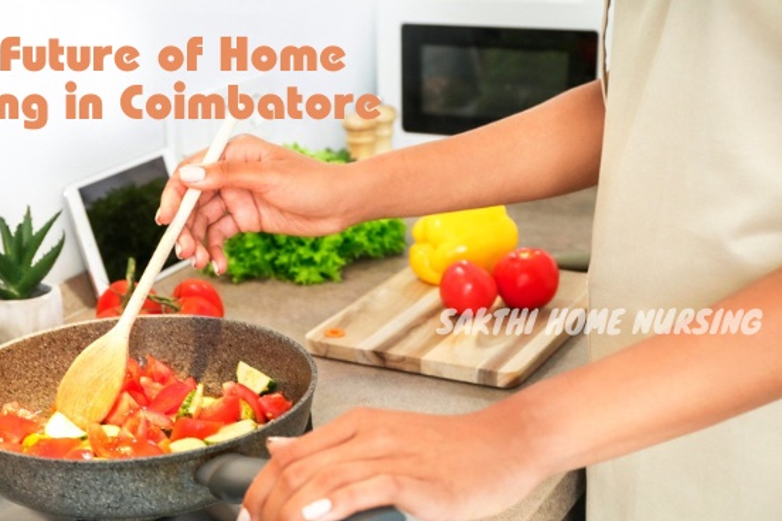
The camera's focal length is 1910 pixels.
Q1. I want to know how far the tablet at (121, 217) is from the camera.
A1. 1754 millimetres.

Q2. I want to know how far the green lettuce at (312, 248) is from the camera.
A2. 1795 millimetres.

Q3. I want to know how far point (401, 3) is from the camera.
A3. 2036 millimetres.

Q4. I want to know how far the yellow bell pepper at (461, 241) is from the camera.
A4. 1741 millimetres.

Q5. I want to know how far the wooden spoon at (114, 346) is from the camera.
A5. 1387 millimetres.

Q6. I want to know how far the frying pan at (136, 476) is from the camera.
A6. 1240 millimetres.

